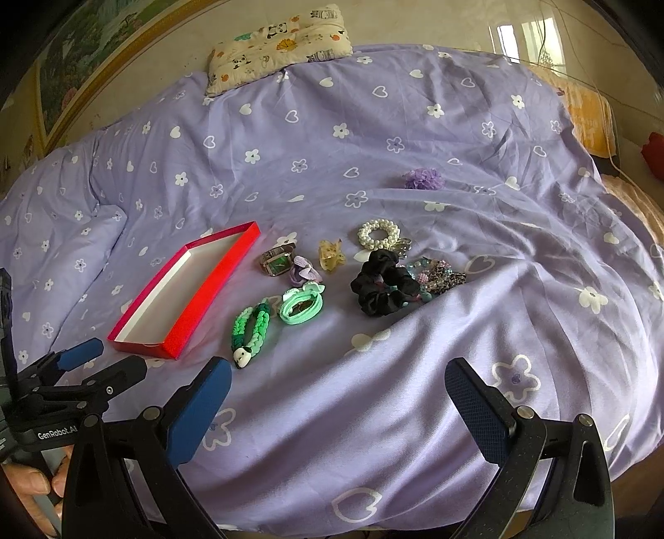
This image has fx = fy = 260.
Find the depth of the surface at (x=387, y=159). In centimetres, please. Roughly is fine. 54 centimetres.
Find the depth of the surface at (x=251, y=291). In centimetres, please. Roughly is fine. 32 centimetres.
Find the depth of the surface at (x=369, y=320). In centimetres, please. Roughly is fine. 23 centimetres.
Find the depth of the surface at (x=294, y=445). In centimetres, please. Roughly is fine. 15 centimetres.
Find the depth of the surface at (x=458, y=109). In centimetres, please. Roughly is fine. 46 centimetres.
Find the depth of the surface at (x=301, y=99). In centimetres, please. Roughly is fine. 55 centimetres.
